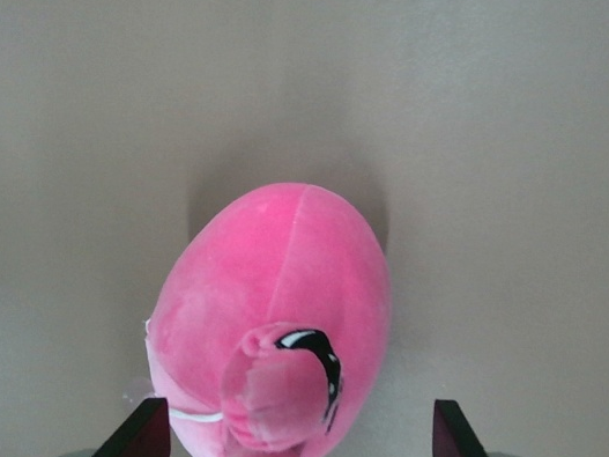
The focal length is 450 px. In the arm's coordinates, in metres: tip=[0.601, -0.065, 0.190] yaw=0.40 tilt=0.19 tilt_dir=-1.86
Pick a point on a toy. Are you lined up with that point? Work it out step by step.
Toy: pixel (268, 309)
Going straight down, the gripper lands at: (309, 398)
Gap right in the picture ≈ -0.027 m
Gap up in the picture ≈ 0.021 m
Picture right, in the arm's axes = (cos(yaw), sin(yaw)) = (cos(0.40), sin(0.40)) = (0.921, 0.389)
Picture up, in the arm's axes = (-sin(yaw), cos(yaw)) = (-0.389, 0.921)
Move = gap right × picture right + gap up × picture up = -0.027 × (0.921, 0.389) + 0.021 × (-0.389, 0.921) = (-0.033, 0.009) m
Goal = tip + move = (0.601, -0.065) + (-0.033, 0.009) = (0.568, -0.056) m
Distance to move = √((-0.033)² + 0.009²) = 0.034 m
Lined up (within 0.02 m)? 0.034 ≥ 0.02, so no
